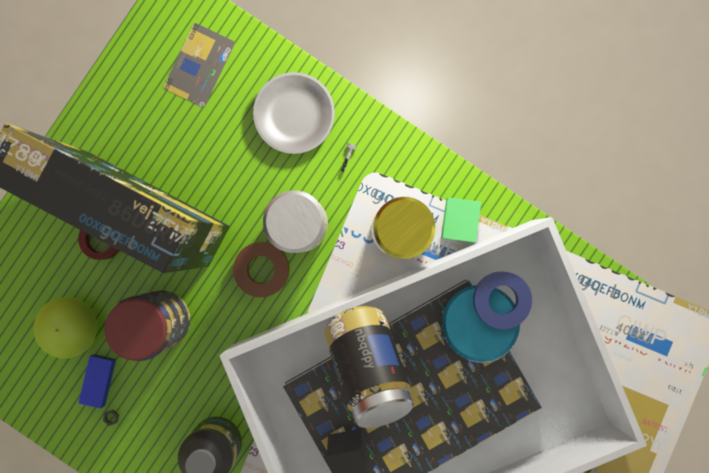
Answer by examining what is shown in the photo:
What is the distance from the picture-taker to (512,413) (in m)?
1.153

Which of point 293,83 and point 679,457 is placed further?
point 679,457

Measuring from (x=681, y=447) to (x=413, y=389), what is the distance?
88.3cm

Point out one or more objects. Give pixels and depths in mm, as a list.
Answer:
- bolt (348,155): 1185 mm
- can (403,228): 1070 mm

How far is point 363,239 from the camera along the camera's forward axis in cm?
119.2

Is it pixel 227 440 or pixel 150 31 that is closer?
pixel 227 440

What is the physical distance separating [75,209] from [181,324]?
0.841ft

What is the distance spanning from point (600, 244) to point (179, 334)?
964 millimetres

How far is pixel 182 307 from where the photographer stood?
1.152 metres

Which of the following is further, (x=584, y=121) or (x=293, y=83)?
(x=584, y=121)

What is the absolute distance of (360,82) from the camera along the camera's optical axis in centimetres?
183.9

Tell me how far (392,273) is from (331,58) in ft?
2.457

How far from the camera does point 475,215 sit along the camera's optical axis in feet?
3.827

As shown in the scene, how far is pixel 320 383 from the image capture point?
1153 mm

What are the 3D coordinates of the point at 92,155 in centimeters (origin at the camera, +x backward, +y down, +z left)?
(-115.1, -9.2, 29.7)

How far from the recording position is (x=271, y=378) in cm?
118.7

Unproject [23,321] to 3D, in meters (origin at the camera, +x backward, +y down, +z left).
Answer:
(-1.192, 0.100, 0.389)

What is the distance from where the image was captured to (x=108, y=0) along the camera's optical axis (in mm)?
1840
